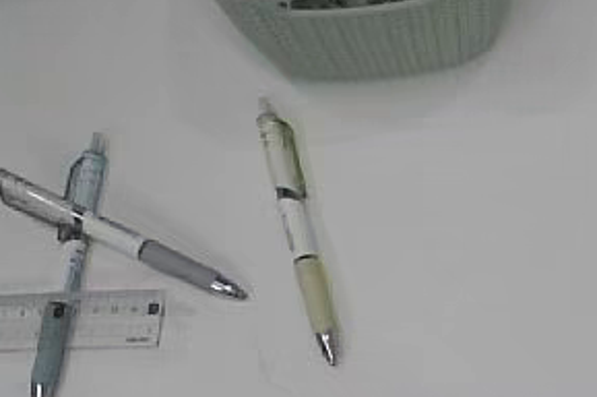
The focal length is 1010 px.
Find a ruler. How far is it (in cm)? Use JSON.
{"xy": [114, 319], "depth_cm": 49.8}
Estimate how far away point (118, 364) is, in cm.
49.3
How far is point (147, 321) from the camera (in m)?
0.496
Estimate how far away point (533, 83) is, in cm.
51.3
